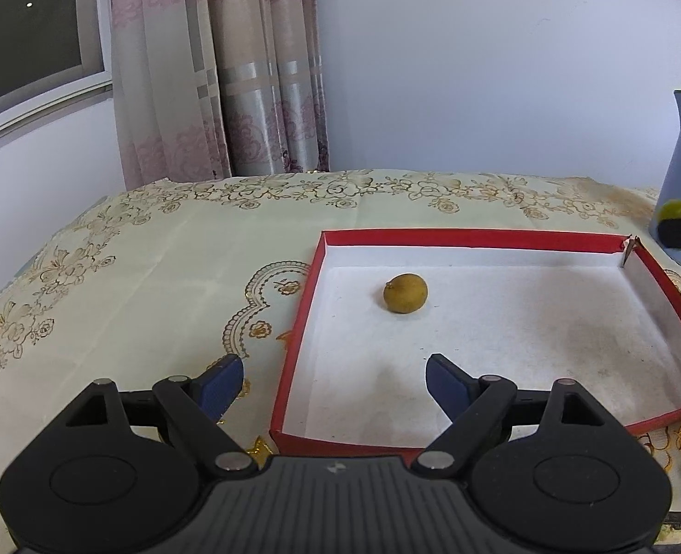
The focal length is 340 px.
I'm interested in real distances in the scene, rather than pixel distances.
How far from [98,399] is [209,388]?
0.038 meters

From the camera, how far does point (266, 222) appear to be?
380mm

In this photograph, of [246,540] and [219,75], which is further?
[219,75]

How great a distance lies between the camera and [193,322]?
0.258m

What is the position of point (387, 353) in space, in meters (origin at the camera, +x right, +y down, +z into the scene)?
(0.031, 0.050, 0.222)

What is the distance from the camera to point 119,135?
2.185 ft

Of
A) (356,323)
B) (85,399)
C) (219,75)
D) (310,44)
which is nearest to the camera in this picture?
(85,399)

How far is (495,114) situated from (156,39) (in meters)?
0.940

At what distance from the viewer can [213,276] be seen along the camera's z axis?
0.307m

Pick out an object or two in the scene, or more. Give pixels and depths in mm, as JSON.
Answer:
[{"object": "white floor", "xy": [360, 338], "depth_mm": 233}, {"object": "small yellow-brown fruit", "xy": [404, 293], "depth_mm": 236}]

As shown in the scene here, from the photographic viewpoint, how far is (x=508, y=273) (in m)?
0.277

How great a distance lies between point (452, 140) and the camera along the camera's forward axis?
3.315 feet

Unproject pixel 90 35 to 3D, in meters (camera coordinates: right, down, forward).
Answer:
(-0.605, -0.587, 0.509)

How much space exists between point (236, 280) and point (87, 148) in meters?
0.693

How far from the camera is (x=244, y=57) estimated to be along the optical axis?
64.4cm

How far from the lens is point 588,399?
2.89 inches

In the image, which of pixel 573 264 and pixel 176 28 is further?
pixel 176 28

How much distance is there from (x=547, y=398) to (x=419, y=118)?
1100 mm
